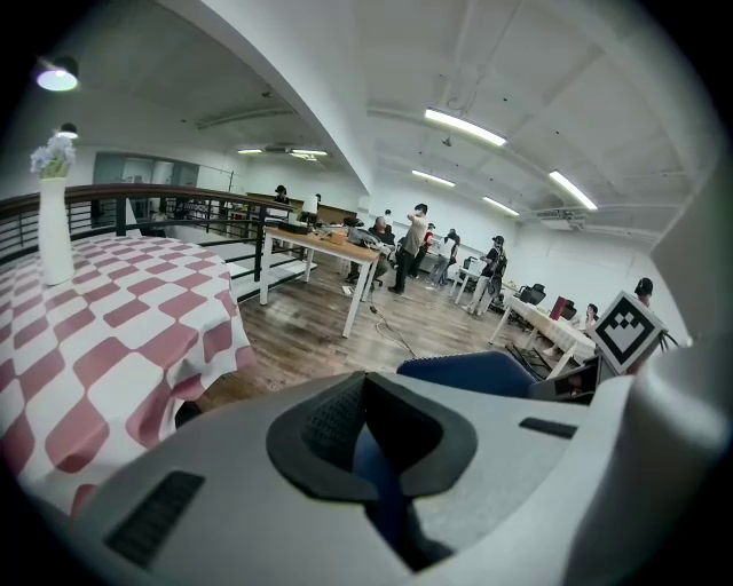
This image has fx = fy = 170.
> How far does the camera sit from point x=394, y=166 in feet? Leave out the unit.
15.7
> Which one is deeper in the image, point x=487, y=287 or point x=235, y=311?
point x=487, y=287
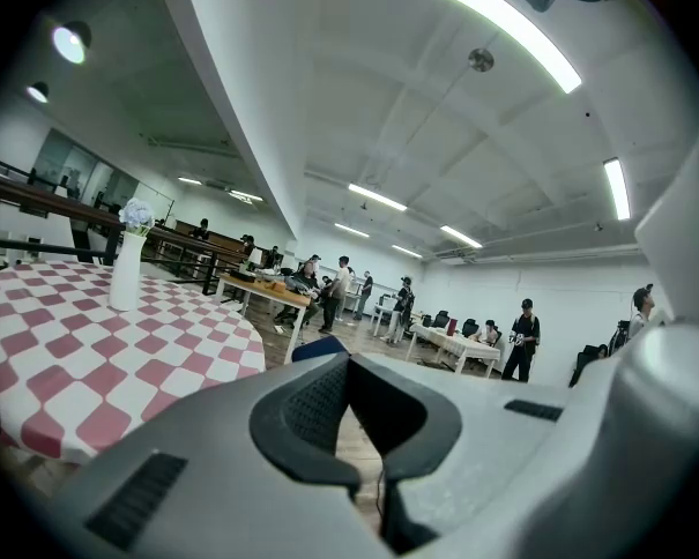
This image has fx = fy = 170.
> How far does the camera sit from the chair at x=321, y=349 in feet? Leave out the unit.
2.4
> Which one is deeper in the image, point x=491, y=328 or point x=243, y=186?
point x=243, y=186
